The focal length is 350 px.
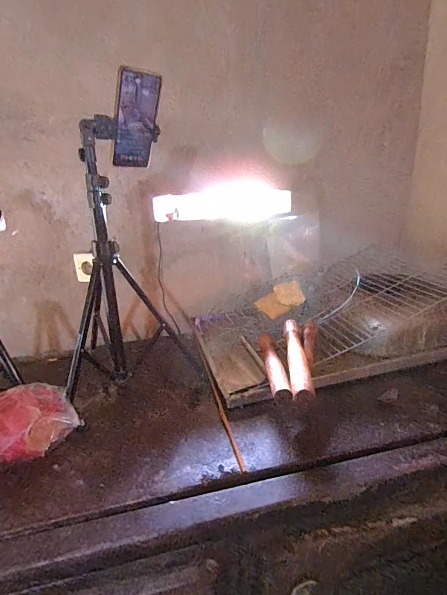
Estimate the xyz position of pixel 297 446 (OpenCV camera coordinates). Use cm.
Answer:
(11.7, 23.7, 55.1)

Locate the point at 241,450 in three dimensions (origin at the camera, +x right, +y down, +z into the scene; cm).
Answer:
(2.8, 24.4, 55.1)

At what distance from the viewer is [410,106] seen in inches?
40.41

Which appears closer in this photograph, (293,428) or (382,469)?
(382,469)

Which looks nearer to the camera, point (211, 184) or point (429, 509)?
point (429, 509)

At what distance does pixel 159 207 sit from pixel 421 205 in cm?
78.8

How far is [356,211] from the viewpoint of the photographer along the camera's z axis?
1.124 m

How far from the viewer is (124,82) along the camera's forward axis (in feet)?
1.864

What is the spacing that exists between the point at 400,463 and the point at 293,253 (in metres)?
0.656

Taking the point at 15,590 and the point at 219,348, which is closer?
the point at 15,590

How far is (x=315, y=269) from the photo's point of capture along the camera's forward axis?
3.457 ft

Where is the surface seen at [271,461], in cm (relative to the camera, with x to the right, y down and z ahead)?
(7.3, 25.0, 52.6)

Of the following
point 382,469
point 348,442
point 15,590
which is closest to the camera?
point 15,590

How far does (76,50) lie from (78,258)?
479mm

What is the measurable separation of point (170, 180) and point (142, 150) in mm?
294

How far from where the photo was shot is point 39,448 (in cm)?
55.0

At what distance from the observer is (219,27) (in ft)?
2.836

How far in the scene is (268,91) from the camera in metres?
0.961

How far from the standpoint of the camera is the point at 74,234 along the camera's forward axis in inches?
36.11

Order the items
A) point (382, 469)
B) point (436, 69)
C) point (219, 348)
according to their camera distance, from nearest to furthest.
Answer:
point (382, 469) → point (219, 348) → point (436, 69)

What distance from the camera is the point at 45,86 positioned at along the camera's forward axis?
0.786 m

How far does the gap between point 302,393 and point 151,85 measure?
57.4 cm

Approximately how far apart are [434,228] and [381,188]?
0.201 m
